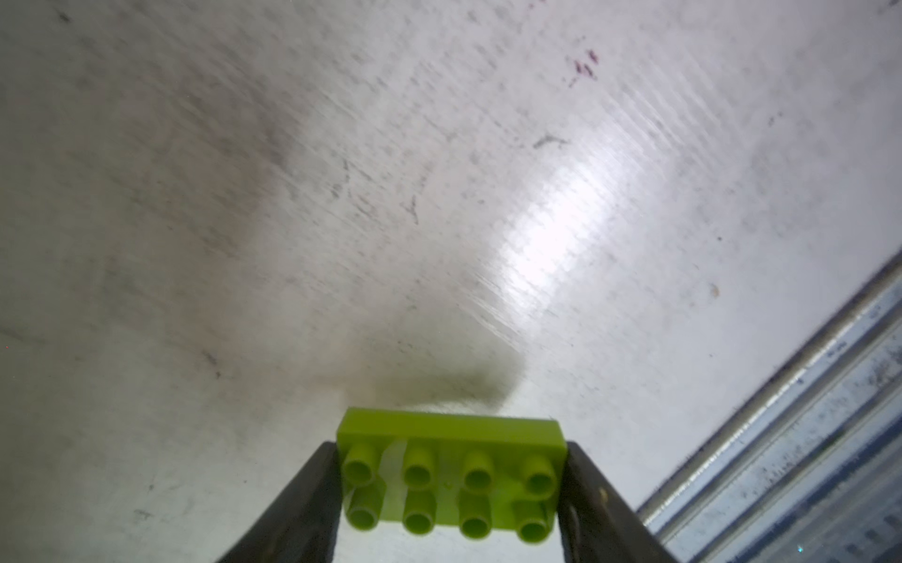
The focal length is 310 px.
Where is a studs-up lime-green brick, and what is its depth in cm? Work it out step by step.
Pixel: (455, 470)
Edge pixels: (341, 469), (559, 482)
Size in pixels = √((559 - 341)² + (482 - 469)²) = 218 px
Actual size ≈ 5.5 cm
Depth = focal length · actual size / size in pixels = 310 · 5.5 / 218 = 7.8 cm
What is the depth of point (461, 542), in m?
0.14
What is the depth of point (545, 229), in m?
0.10
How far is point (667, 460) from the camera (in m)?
0.14
